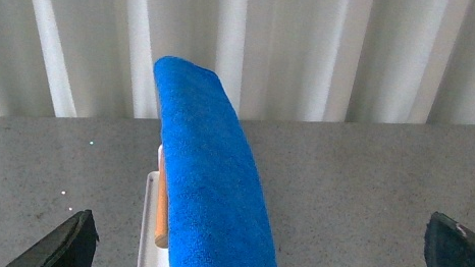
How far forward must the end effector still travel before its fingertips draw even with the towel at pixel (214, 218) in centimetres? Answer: 15.8 cm.
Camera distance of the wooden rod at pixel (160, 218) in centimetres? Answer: 32.4 cm.
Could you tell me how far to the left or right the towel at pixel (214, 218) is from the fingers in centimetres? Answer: Left by 1.2 cm.
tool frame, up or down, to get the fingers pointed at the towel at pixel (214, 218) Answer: Down.
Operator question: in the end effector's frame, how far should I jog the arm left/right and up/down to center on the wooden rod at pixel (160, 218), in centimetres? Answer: Left by 5.5 cm and down by 14.4 cm.
